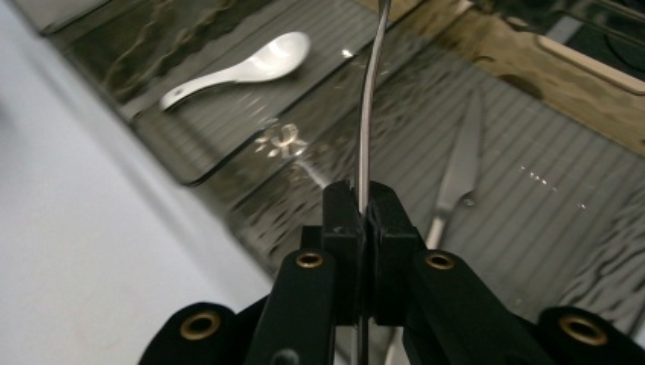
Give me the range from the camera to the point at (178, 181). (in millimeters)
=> 254
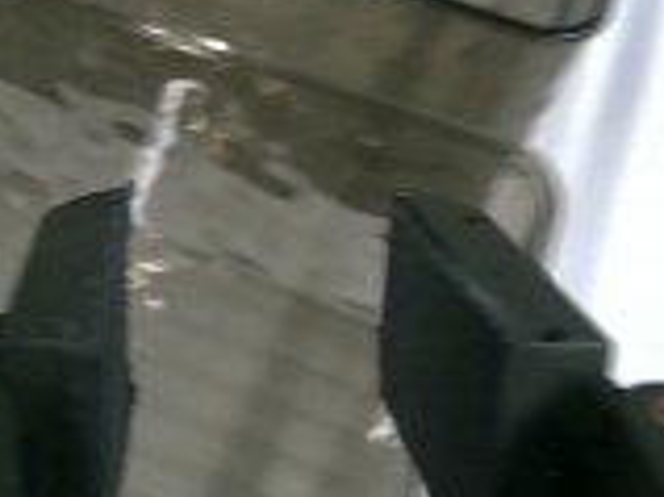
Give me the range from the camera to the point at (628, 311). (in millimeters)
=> 228
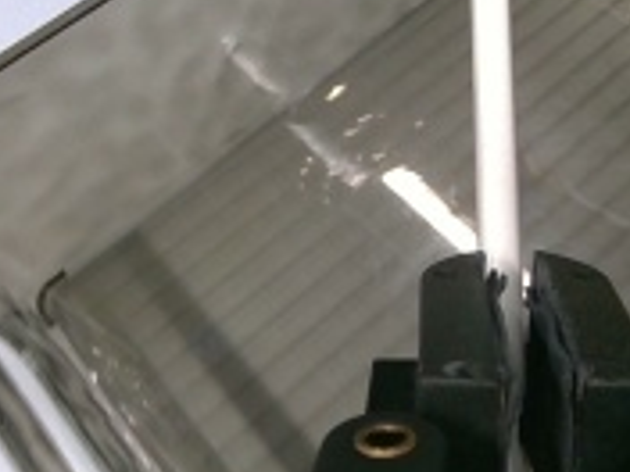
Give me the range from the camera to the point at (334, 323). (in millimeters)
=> 227
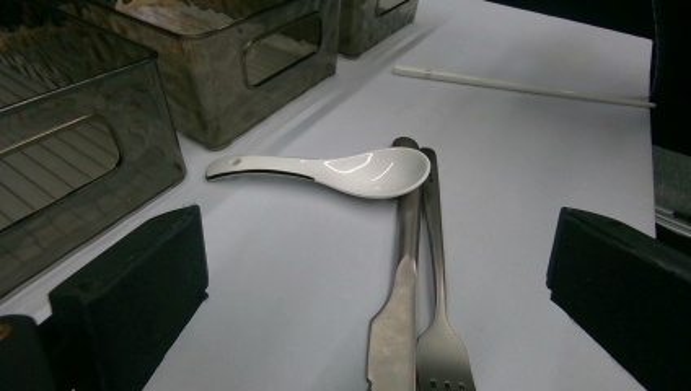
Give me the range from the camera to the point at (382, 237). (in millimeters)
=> 197
